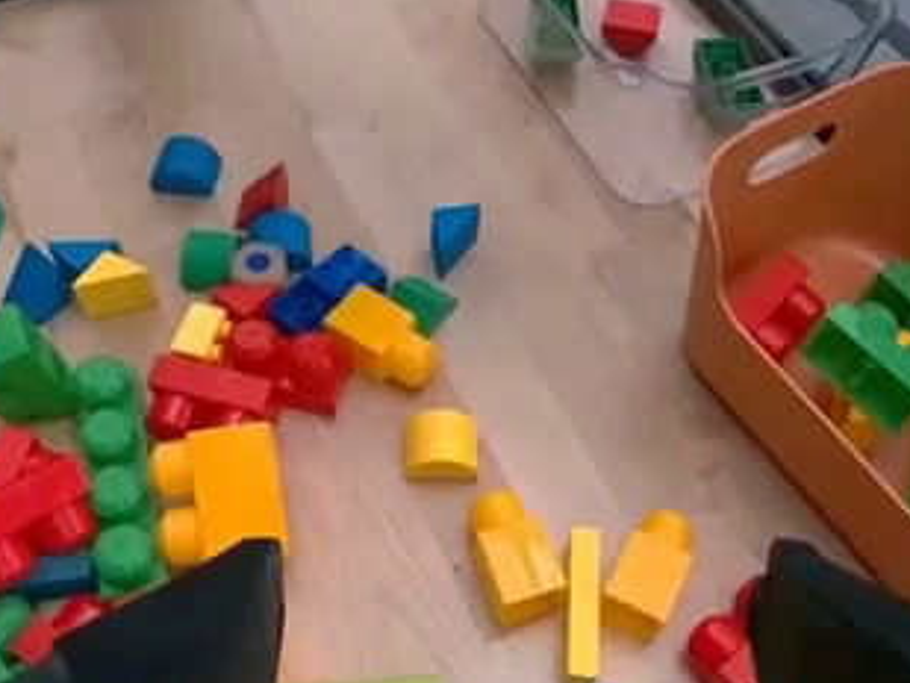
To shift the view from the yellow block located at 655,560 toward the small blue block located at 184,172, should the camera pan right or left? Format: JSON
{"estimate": "left"}
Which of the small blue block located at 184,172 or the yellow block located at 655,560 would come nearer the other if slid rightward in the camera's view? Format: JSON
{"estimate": "the small blue block"}
